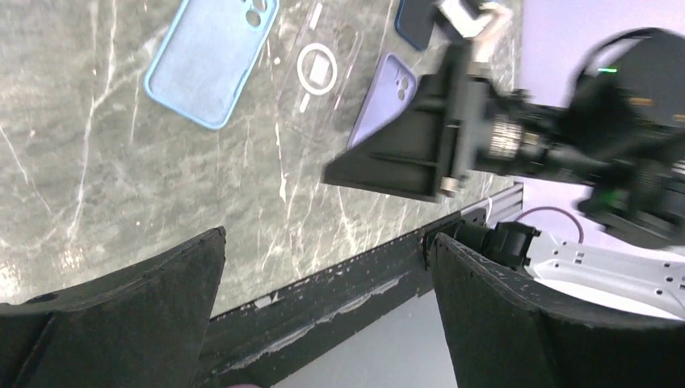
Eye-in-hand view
How far must you still advance to be level with the purple phone at pixel 393,84? Approximately 34.5 cm.
Looking at this frame, should the TCP go left to align with the light blue phone case at pixel 205,58? Yes.
What left-right shift would put the TCP in line with the purple phone at pixel 393,84? Right: 7.5 cm.
